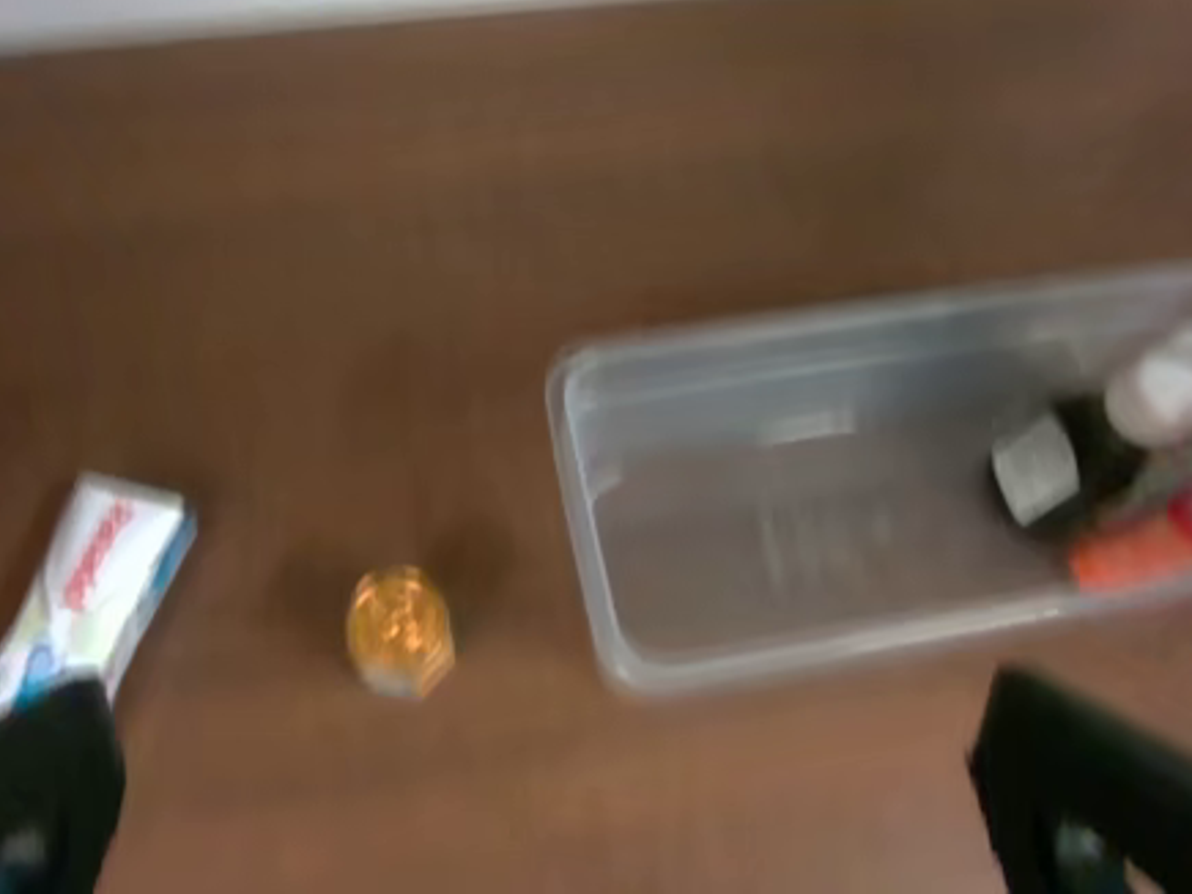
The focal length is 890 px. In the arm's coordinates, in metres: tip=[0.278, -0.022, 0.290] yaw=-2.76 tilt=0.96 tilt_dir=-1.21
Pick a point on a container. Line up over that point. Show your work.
Container: at (793, 541)
Going straight down, the gripper lands at: (524, 845)
Error right in the picture ≈ 0.125 m
Error up in the picture ≈ 0.133 m
Picture right, in the arm's axes = (cos(yaw), sin(yaw)) = (cos(-2.76), sin(-2.76)) = (-0.928, -0.372)
Picture up, in the arm's axes = (-sin(yaw), cos(yaw)) = (0.372, -0.928)
Move = error right · picture right + error up · picture up = 0.125 · (-0.928, -0.372) + 0.133 · (0.372, -0.928) = (-0.067, -0.170) m
Goal = tip + move = (0.278, -0.022) + (-0.067, -0.170) = (0.211, -0.192) m
Length of the move = √((-0.067)² + (-0.170)²) = 0.183 m
Lined up already (within 0.02 m)? 0.183 ≥ 0.02, so no
